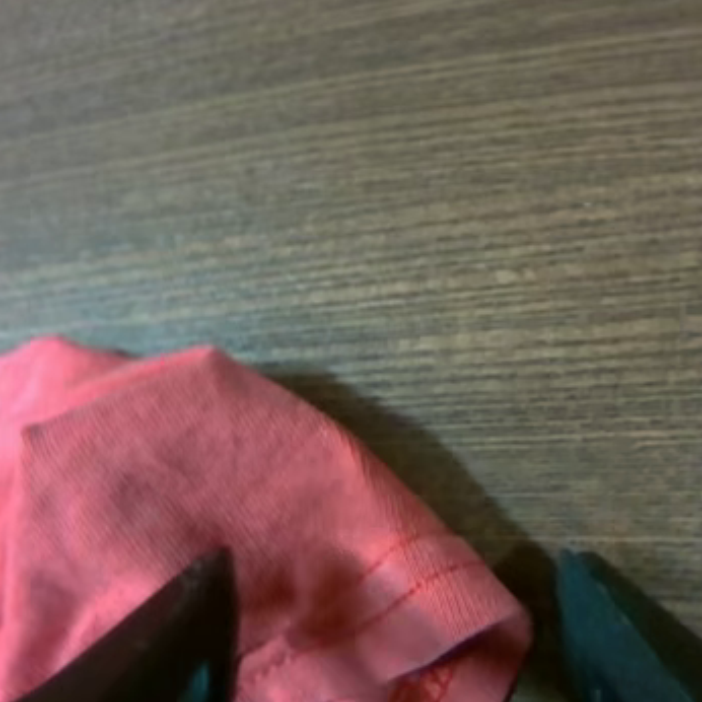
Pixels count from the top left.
offset from gripper axis to the red fabric at [29, 530] (centimetres; count right and down as positive)	(-6, 0)
the red fabric at [29, 530] z distance from camera (centimetres)	10
